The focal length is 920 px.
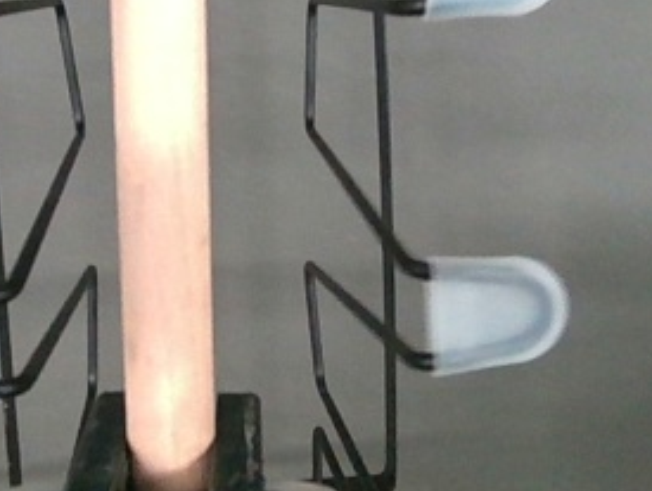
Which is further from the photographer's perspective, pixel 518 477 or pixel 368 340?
pixel 518 477

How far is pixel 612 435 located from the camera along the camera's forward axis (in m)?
0.451

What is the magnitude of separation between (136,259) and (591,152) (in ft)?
1.054

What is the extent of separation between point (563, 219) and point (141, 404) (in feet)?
1.034

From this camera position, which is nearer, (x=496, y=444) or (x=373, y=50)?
(x=373, y=50)

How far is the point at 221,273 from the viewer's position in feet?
1.316

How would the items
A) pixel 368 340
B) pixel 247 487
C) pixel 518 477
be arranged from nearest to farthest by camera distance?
pixel 247 487 → pixel 368 340 → pixel 518 477

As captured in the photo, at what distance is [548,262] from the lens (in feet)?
1.394

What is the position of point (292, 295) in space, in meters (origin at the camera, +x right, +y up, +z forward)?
(-0.015, -0.021, 0.409)

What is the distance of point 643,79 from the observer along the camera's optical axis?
411mm

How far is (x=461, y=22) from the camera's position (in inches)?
15.43

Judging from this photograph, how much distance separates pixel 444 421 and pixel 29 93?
23.5 cm

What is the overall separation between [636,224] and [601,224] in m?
0.017

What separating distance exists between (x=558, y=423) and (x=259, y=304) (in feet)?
0.494

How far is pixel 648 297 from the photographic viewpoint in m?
0.437

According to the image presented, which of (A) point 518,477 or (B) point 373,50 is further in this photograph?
(A) point 518,477

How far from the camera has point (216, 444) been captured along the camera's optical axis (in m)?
0.144

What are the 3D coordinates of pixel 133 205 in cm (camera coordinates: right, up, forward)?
(-2.8, 0.6, 13.0)

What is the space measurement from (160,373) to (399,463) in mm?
317

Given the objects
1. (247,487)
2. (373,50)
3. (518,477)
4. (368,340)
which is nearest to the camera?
(247,487)

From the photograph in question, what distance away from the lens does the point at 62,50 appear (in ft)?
1.212

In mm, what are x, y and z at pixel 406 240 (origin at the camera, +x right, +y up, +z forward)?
(34, 3, 412)

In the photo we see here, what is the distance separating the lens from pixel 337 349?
41.9 cm
